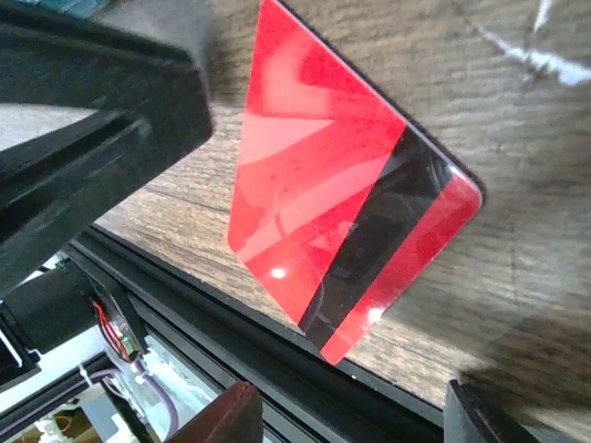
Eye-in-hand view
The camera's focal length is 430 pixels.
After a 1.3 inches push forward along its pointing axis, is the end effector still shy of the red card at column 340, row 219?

no

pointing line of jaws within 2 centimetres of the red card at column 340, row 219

no

